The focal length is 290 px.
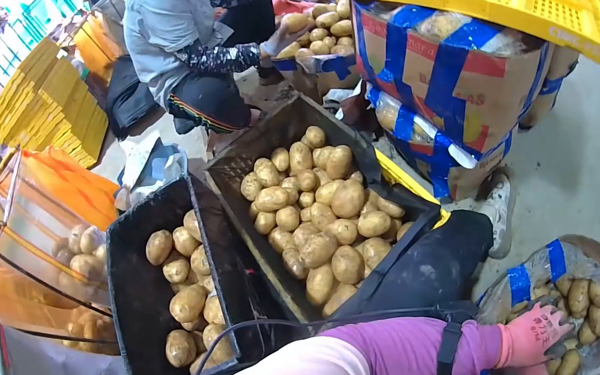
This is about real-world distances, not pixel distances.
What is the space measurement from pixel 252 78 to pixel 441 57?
112.8 cm

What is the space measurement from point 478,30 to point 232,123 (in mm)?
661

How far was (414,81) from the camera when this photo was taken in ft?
1.686

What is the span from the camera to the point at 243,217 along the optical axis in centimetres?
84.5

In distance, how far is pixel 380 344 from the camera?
0.318 meters

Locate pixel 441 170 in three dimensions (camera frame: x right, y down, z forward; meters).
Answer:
(0.372, -0.045, 0.706)

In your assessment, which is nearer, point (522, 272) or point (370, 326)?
point (370, 326)

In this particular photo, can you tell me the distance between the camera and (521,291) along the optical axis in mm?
421

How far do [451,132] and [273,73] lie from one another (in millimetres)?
967

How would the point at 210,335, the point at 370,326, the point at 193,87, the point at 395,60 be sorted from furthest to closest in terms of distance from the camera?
the point at 193,87
the point at 210,335
the point at 395,60
the point at 370,326

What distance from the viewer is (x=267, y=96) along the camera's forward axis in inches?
50.93

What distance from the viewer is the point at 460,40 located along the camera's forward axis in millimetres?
376

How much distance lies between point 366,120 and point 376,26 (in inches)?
19.55

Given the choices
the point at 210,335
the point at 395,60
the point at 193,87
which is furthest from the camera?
the point at 193,87

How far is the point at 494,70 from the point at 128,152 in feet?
3.932

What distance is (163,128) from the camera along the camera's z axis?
1468 millimetres

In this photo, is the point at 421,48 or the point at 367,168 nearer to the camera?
the point at 421,48

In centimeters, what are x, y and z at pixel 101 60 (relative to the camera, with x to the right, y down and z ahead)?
(-145.5, -91.1, 161.4)

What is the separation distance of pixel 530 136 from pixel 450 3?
709mm

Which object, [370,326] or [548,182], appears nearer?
[370,326]

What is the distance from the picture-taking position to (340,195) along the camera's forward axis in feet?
2.555

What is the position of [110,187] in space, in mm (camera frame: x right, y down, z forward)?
(-774, 0, 1012)

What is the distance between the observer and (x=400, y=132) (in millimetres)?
685
